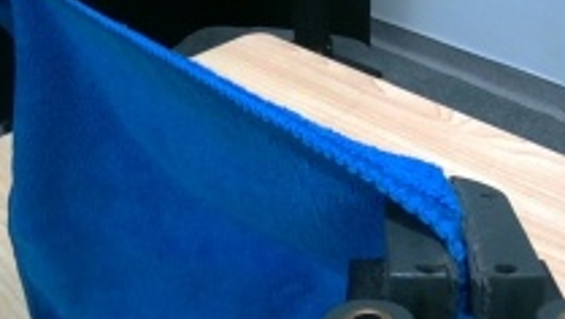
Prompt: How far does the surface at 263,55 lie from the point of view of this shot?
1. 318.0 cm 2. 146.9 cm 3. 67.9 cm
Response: 3. 67.9 cm

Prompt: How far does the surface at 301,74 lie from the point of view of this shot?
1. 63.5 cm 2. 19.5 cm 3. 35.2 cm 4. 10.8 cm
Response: 1. 63.5 cm

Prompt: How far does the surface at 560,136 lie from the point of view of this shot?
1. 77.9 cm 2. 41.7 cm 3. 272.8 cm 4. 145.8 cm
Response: 4. 145.8 cm

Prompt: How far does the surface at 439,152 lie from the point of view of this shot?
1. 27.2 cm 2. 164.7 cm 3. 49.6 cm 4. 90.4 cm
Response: 3. 49.6 cm

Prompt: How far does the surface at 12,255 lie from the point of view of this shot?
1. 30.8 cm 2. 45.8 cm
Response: 2. 45.8 cm

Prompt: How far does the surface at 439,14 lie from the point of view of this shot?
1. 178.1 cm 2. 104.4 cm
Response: 1. 178.1 cm

